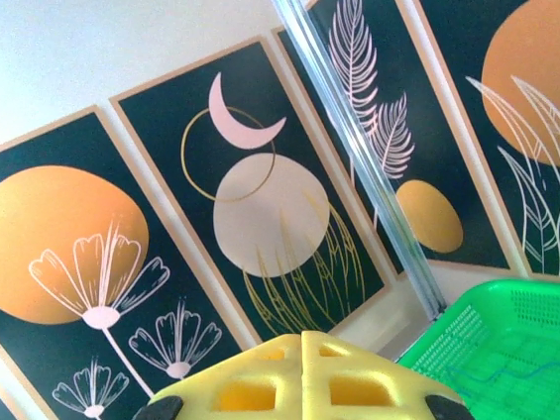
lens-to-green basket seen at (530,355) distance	25.6 inches
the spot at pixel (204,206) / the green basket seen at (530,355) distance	25.0 inches
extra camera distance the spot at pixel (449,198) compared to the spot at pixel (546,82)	10.0 inches
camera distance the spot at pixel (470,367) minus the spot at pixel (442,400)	24.8 inches
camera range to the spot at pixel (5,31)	24.7 inches
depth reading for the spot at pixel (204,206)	29.7 inches
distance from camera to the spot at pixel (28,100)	25.1 inches
